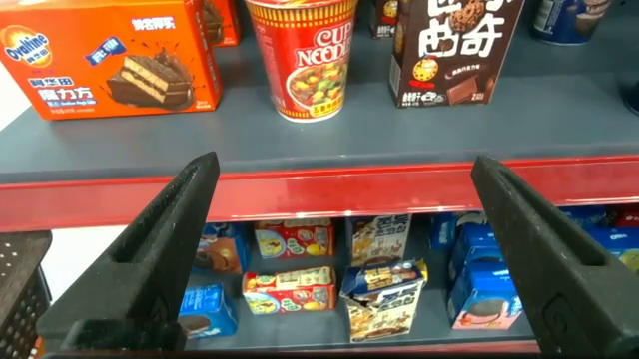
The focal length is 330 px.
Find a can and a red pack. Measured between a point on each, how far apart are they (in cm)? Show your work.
Can: at (569, 18), depth: about 38.8 cm
Red pack: at (290, 237), depth: about 66.9 cm
Offset across the image: about 47.4 cm
Depth offset = 66.9 - 38.8 = 28.1 cm
Straight-line distance = sqrt(offset across the image^2 + depth offset^2) = sqrt(47.4^2 + 28.1^2) = 55.1 cm
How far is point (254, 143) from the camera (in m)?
0.28
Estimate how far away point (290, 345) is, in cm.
57.1
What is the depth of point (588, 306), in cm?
6.9
